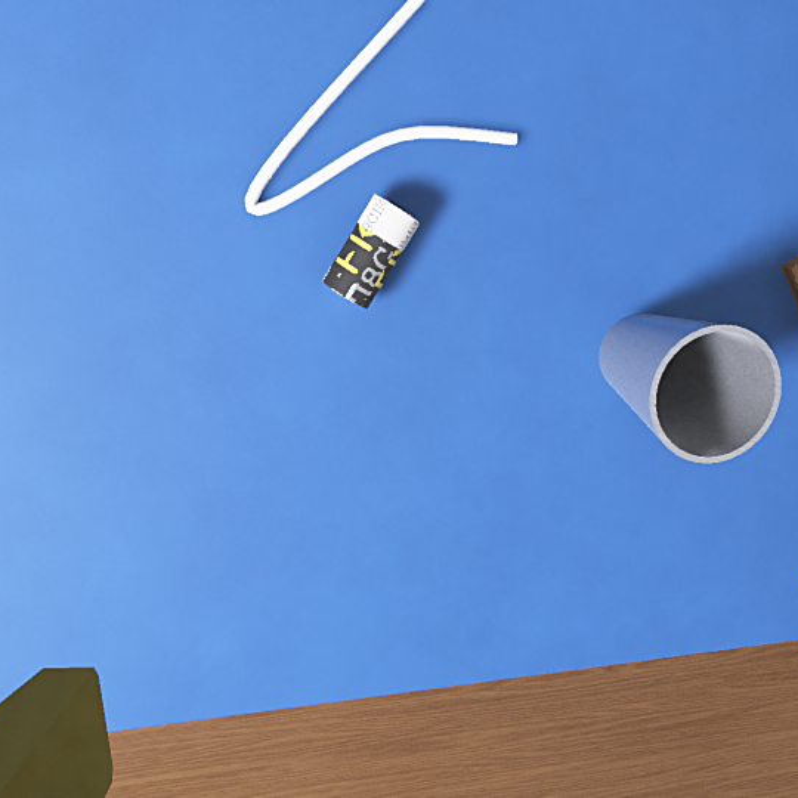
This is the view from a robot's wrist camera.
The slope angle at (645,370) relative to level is 84 deg.
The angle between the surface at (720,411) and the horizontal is 84 deg.
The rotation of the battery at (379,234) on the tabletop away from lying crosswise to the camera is 58 deg.
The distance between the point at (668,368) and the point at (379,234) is 18.2 centimetres.
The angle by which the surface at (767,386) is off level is 83 deg.
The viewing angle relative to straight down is 17 deg.
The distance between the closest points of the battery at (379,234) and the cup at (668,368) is 12.0 centimetres.
